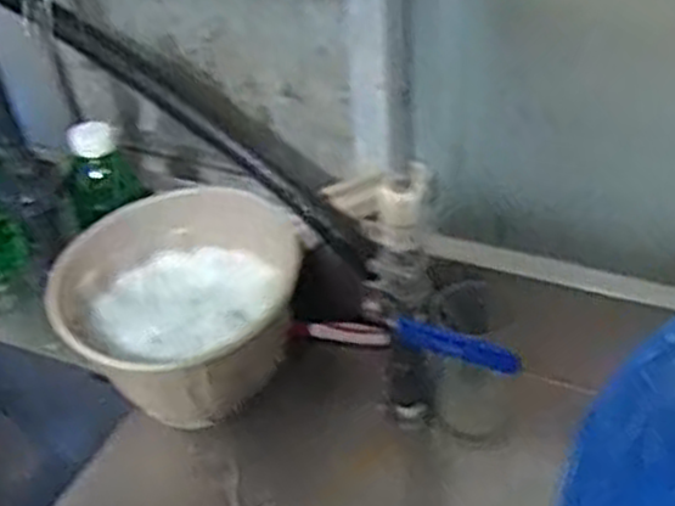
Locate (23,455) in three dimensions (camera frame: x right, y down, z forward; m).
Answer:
(-0.385, 0.248, 1.179)

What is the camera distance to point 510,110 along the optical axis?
72.3cm

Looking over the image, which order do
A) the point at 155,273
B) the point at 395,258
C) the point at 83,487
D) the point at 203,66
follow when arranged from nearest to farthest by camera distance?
the point at 395,258, the point at 83,487, the point at 155,273, the point at 203,66

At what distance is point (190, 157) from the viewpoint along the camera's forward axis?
37.78 inches

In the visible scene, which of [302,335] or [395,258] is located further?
[302,335]

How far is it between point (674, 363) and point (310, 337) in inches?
20.67

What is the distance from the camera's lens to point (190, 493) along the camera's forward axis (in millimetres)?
696

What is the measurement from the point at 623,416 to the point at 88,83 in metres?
0.715

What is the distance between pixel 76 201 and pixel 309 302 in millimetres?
200

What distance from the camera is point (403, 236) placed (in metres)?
0.604

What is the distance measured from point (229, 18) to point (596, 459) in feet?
2.070

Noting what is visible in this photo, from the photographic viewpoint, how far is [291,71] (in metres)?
0.839

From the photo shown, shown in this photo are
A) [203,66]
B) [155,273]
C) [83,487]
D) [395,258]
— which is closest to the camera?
[395,258]

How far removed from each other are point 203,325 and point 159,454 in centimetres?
10.1

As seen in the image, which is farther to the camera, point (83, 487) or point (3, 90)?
point (3, 90)

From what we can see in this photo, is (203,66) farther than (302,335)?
Yes

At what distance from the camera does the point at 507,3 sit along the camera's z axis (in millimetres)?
795

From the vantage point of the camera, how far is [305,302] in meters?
0.762

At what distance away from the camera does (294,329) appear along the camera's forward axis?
0.765 metres

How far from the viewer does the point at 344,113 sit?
84.7 cm

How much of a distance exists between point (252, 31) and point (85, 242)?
0.755 ft

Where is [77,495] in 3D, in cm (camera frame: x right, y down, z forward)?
(-18.5, 17.2, 67.9)

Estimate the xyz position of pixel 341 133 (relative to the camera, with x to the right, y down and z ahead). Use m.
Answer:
(0.003, -0.103, 0.842)
